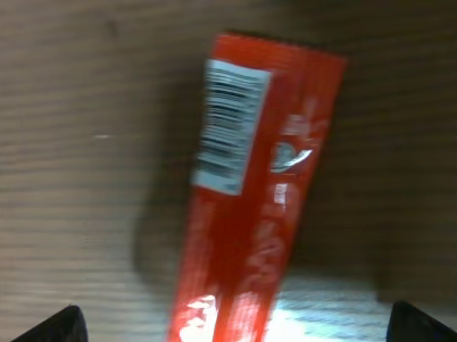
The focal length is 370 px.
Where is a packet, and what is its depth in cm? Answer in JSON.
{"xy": [273, 80], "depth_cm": 10.0}
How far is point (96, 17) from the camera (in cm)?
10.8
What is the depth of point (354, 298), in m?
0.107
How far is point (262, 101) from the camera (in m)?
0.102
